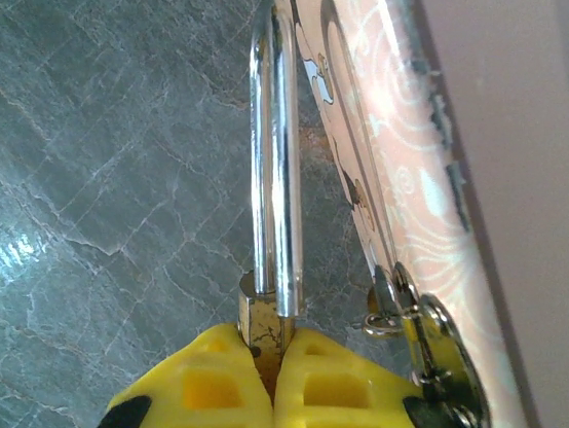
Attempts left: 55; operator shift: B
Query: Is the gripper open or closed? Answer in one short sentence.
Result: The gripper is closed on an object.
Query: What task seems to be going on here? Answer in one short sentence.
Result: A padlock seems to be being put on or taken off the clasp of a patterned box.
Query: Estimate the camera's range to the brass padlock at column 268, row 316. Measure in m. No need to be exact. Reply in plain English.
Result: The distance between the lens and the brass padlock at column 268, row 316 is 0.08m.
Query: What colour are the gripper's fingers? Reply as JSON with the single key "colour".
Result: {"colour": "yellow"}
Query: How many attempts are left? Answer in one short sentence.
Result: There are 55 attempts left.
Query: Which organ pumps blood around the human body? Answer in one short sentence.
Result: The heart pumps blood around the body.
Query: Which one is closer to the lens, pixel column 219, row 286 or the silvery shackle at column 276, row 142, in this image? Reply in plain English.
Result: In this photo, of pixel column 219, row 286 and the silvery shackle at column 276, row 142, the one closer to the camera is the silvery shackle at column 276, row 142.
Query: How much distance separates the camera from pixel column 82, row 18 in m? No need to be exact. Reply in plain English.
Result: Seen from the camera, pixel column 82, row 18 lies at a depth of 0.12m.
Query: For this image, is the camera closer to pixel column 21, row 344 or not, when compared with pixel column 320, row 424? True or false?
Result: false
